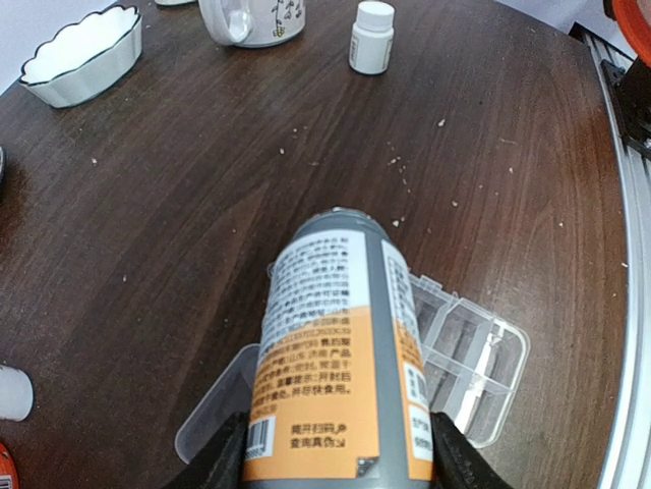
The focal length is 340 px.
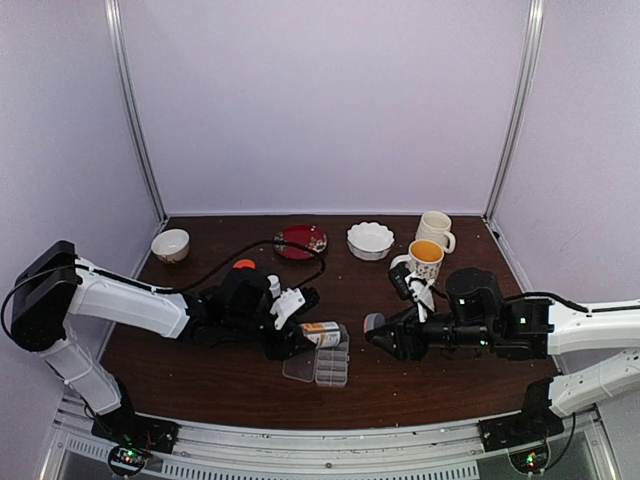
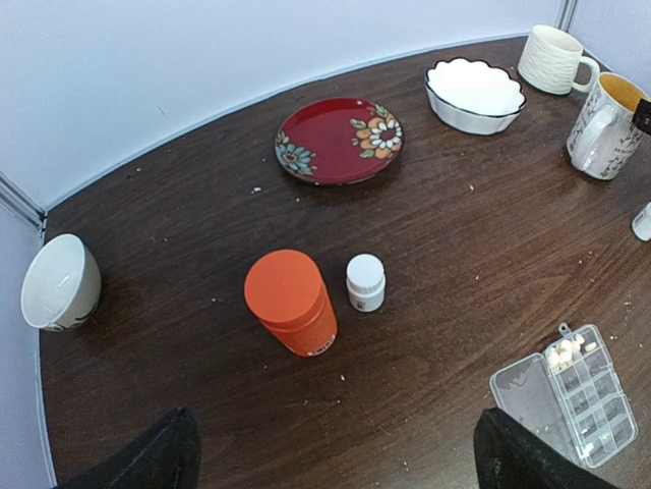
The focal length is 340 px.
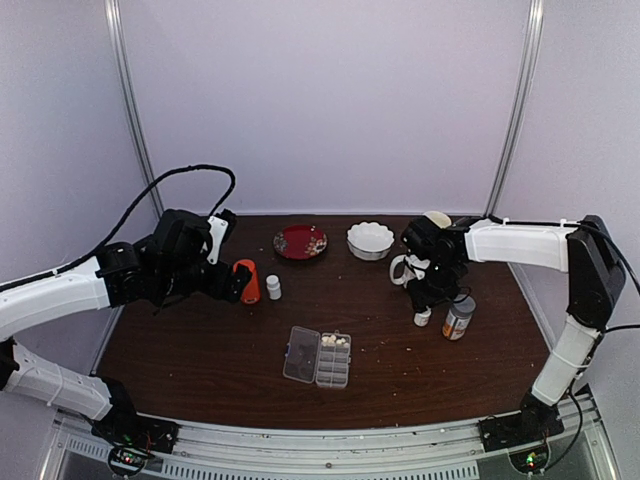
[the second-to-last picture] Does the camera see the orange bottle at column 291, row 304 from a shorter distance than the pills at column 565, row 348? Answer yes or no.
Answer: Yes.
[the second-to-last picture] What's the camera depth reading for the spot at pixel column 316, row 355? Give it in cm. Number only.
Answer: 30.0
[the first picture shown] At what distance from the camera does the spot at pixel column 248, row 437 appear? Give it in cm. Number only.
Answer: 7.7
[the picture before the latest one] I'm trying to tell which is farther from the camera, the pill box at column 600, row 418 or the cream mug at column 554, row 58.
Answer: cream mug
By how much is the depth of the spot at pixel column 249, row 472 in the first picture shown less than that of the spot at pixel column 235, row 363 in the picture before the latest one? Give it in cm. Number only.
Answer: 23.6
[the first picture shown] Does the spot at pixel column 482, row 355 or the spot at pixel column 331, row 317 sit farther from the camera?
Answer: spot at pixel column 482, row 355
